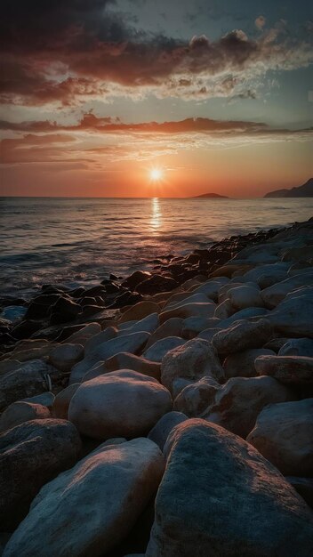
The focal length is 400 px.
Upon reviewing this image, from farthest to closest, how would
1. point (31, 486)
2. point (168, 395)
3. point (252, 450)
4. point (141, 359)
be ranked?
1. point (141, 359)
2. point (168, 395)
3. point (31, 486)
4. point (252, 450)

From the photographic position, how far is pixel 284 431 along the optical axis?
1980 millimetres

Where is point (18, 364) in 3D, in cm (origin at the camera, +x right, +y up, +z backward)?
(-188, -117, -549)

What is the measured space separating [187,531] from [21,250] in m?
21.0

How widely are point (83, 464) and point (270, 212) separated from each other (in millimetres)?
62998

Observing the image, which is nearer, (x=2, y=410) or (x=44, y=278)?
(x=2, y=410)

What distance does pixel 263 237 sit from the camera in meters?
23.3

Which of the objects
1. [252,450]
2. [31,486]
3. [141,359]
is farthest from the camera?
[141,359]

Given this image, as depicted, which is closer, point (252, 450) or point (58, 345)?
point (252, 450)

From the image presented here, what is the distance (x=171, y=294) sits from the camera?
845 cm

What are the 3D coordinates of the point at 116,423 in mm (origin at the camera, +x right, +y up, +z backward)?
(-259, -932, -2592)

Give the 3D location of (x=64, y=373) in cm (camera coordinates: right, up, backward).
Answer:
(-111, -114, -489)

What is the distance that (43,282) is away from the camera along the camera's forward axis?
1383 centimetres

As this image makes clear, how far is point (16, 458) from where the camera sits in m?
2.22

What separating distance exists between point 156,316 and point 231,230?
92.5 ft

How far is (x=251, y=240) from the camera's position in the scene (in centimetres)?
2189

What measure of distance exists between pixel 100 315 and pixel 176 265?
6.45 metres

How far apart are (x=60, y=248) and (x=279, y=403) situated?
2066cm

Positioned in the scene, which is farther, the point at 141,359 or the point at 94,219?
the point at 94,219

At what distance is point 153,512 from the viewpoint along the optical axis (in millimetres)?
1871

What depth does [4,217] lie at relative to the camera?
48.8 m

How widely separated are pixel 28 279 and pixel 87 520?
13185 mm

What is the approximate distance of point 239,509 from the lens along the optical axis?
56.1 inches
